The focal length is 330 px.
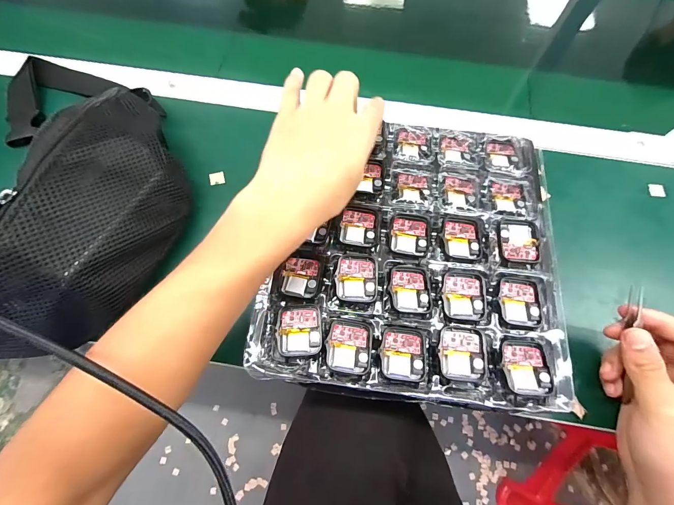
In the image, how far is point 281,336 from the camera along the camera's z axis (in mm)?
272

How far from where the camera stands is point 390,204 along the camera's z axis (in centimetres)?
32.8

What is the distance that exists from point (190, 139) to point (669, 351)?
1.648ft

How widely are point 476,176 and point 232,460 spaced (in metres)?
0.911

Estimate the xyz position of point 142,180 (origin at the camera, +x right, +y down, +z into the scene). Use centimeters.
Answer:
(-17.3, -6.4, 29.3)

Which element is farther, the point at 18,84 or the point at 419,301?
the point at 18,84

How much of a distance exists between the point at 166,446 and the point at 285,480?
2.207 ft

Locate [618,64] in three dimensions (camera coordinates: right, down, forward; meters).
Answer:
(0.944, -0.630, 1.098)

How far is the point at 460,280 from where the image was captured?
0.294m

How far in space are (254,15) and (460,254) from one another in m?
1.155

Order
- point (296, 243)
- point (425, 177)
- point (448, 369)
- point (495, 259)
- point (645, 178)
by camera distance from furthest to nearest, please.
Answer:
point (645, 178) > point (425, 177) > point (495, 259) > point (448, 369) > point (296, 243)

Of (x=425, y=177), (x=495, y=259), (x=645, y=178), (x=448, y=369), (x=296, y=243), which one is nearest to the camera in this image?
(x=296, y=243)

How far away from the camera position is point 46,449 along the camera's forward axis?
0.634 feet

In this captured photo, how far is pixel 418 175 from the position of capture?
1.136 feet

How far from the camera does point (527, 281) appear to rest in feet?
0.969

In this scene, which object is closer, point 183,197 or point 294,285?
point 294,285

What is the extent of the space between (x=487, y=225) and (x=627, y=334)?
0.136m

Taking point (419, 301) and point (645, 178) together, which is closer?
point (419, 301)

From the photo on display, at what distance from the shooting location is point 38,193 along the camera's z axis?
0.245 m

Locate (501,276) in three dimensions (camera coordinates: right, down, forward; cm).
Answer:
(14.8, 2.1, 29.5)

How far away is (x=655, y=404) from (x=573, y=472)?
2.182 ft

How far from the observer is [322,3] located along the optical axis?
1133 mm

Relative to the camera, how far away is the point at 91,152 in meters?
0.277
